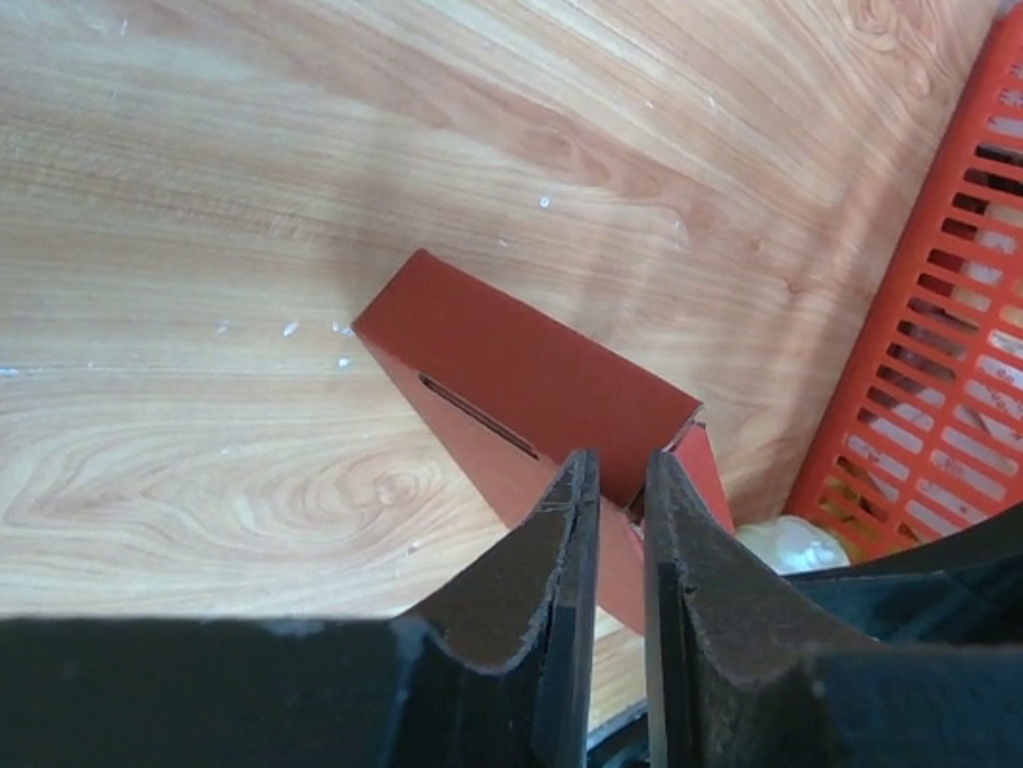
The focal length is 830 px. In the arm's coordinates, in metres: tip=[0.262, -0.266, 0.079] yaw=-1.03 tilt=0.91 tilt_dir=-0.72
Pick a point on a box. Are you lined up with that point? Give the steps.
Box: pixel (535, 389)
Where the gripper would land if it went straight down: (511, 402)
Error right in the image ≈ 0.003 m
Error up in the image ≈ 0.003 m
Image right, in the arm's axes = (cos(yaw), sin(yaw)) = (cos(-1.03), sin(-1.03)) = (0.515, -0.857)
Image up, in the arm's axes = (-sin(yaw), cos(yaw)) = (0.857, 0.515)
Move = error right · image right + error up · image up = 0.003 · (0.515, -0.857) + 0.003 · (0.857, 0.515) = (0.004, -0.001) m
Goal = tip + move = (0.262, -0.266) + (0.004, -0.001) = (0.266, -0.267) m
Length of the move = √(0.004² + (-0.001)²) = 0.004 m
Lined up (within 0.02 m)? 0.004 < 0.02, so yes
